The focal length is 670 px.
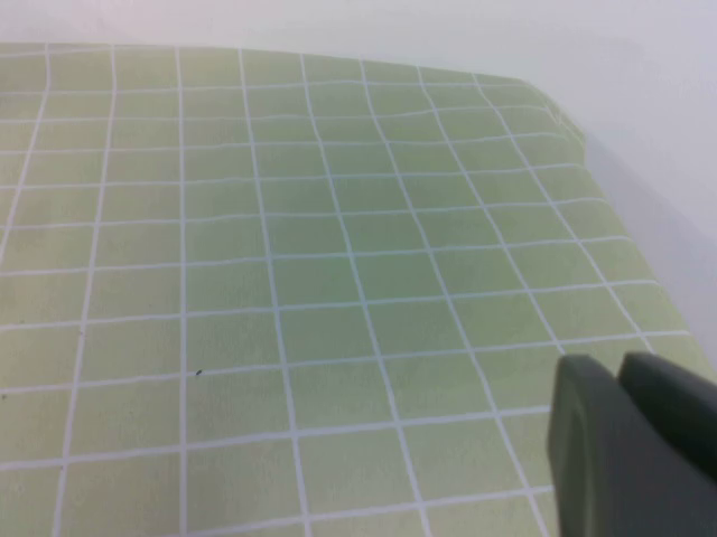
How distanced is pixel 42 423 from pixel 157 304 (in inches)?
3.21

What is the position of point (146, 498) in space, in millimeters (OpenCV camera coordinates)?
(-82, 90, 274)

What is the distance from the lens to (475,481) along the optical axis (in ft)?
0.96

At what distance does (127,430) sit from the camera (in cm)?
29.6

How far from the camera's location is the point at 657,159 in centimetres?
59.9

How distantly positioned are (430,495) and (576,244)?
20.2cm

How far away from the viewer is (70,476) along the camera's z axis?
27.8 centimetres

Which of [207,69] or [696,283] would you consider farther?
[696,283]

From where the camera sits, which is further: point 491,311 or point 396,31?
point 396,31

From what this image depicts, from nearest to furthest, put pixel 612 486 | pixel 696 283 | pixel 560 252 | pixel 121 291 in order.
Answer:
pixel 612 486 < pixel 121 291 < pixel 560 252 < pixel 696 283

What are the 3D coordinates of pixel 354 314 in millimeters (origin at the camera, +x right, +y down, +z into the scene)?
(3, 21, 356)

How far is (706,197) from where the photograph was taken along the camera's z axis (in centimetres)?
62.3

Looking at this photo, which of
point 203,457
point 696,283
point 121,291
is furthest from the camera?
point 696,283

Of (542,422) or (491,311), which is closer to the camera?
(542,422)

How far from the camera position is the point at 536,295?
38.0 cm

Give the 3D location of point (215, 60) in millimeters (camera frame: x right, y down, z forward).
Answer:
(-106, -172, 540)

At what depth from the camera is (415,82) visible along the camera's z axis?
54.6 centimetres

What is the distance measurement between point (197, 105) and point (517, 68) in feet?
0.85

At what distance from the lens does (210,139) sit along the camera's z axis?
1.531 feet

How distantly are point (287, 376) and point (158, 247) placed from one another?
0.12 m

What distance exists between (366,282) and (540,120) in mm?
238

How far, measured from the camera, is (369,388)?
322mm
